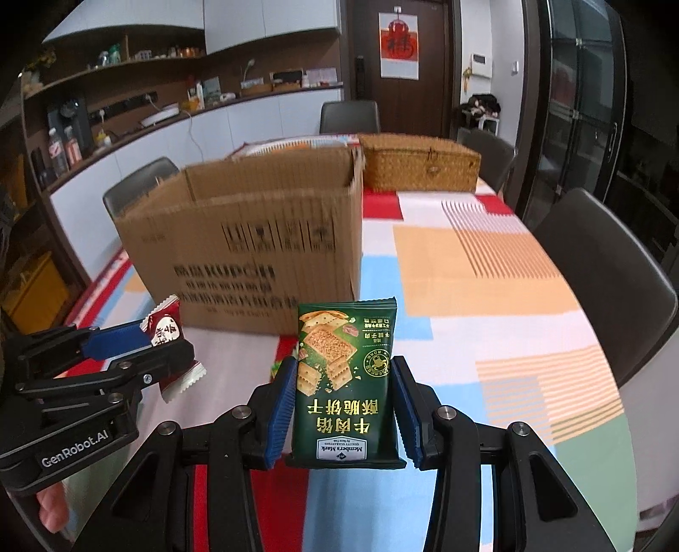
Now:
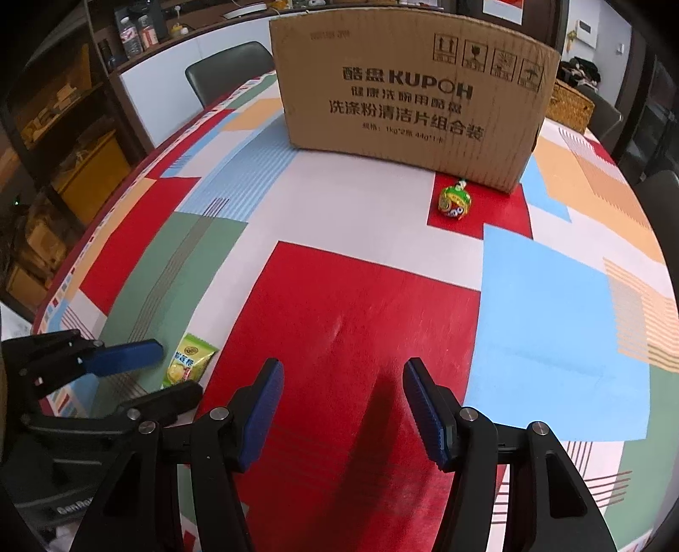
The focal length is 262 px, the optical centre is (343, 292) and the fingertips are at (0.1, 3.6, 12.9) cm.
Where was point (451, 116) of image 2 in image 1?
[267, 295]
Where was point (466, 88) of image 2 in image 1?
[267, 269]
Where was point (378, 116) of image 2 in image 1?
[214, 303]
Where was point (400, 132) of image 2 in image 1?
[236, 313]
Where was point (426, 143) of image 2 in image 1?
[259, 318]
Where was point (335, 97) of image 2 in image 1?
[179, 290]
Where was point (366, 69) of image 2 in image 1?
[188, 266]
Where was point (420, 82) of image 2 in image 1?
[229, 272]
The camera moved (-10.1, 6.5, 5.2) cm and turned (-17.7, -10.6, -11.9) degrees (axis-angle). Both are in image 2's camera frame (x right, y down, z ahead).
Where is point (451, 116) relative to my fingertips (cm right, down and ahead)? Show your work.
In image 1: (267, 295)
Lens distortion: too large to triangulate
Depth by eye: about 15.8 cm
Right of the camera: about 8.5 cm
Down from the camera: about -13.7 cm
From the fingertips = (right, down, depth) - fingertips = (8.5, -13.7, 15.8) - (0.1, 3.6, 12.9) = (8.4, -17.3, 2.9) cm
Between the fingers? no
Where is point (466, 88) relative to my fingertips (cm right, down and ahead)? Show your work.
In image 1: (267, 269)
Lens distortion: too large to triangulate
Depth by eye: about 13.1 cm
Right of the camera: about 9.0 cm
Down from the camera: about -14.8 cm
From the fingertips = (right, down, depth) - fingertips = (9.0, -14.8, 13.1) - (0.1, 3.6, 12.9) = (8.9, -18.4, 0.2) cm
Between the fingers? no
